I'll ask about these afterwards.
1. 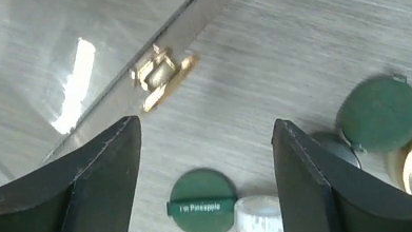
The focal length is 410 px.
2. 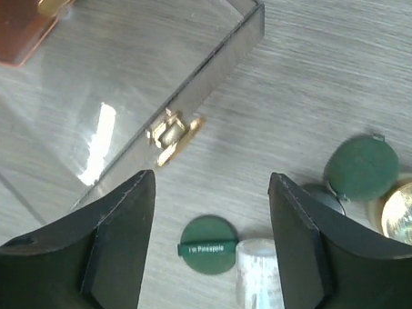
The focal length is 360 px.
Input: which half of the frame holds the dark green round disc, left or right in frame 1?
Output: Right
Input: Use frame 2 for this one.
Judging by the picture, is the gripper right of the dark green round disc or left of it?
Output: Left
